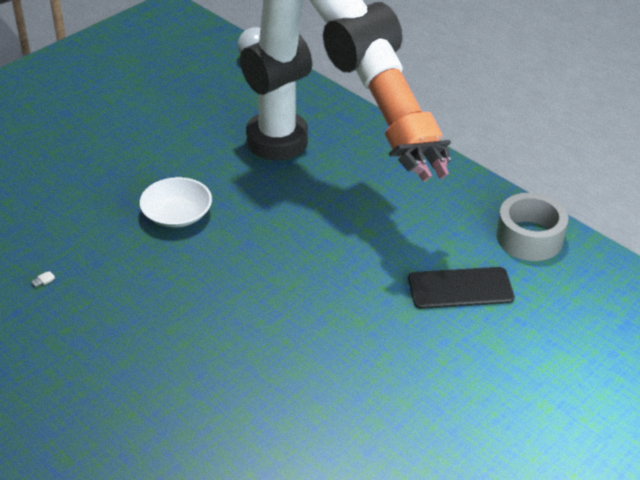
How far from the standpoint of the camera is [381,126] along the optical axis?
6.291 ft

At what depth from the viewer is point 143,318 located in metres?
1.576

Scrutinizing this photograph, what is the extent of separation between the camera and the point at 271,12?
1661 mm

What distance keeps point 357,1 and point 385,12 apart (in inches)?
1.72

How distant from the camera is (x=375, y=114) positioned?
6.374 ft

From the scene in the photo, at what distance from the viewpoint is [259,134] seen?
1838 millimetres

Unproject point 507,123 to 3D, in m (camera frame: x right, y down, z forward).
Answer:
(0.577, -0.359, 3.419)

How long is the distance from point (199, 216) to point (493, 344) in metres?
0.485

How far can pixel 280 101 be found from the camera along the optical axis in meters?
1.785

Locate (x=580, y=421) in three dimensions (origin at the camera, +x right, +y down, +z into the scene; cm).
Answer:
(34.1, 23.7, 145.3)

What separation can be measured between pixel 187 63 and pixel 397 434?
91.3cm

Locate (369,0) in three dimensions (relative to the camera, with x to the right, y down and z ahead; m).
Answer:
(0.176, -0.850, 3.943)

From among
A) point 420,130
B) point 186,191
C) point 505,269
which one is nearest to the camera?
point 420,130

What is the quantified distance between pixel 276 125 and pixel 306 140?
0.217 feet

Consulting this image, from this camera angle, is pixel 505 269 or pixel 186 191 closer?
pixel 505 269

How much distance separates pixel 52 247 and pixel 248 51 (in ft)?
1.403

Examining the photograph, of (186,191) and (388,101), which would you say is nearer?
(388,101)

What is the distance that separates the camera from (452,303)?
159.6cm

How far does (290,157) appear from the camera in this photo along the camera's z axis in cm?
184.2

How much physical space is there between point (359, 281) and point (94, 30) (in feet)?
2.735

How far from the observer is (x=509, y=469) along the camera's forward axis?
4.578 feet

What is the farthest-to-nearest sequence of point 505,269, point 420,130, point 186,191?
point 186,191 > point 505,269 > point 420,130
